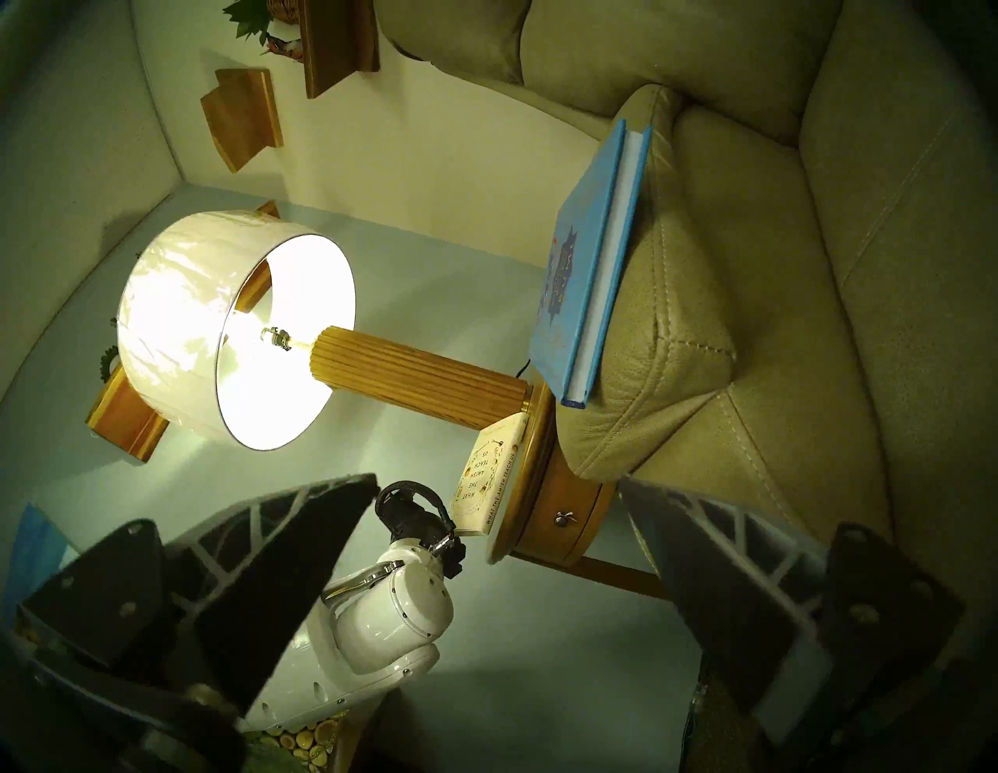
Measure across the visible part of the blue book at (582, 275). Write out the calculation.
Actual size ≈ 15.9 cm
Endpoints: (555, 397), (618, 120)
Size in pixels = √((618 - 555)² + (397 - 120)²) = 284 px
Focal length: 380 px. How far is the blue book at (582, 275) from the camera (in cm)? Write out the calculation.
Depth = focal length × actual size / size in pixels = 380 × 15.9 / 284 = 21.3 cm
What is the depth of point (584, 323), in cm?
21.0
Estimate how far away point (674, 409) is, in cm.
19.9
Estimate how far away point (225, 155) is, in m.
1.10
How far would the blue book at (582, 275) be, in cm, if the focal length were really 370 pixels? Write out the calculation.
Depth = focal length × actual size / size in pixels = 370 × 15.9 / 284 = 20.7 cm
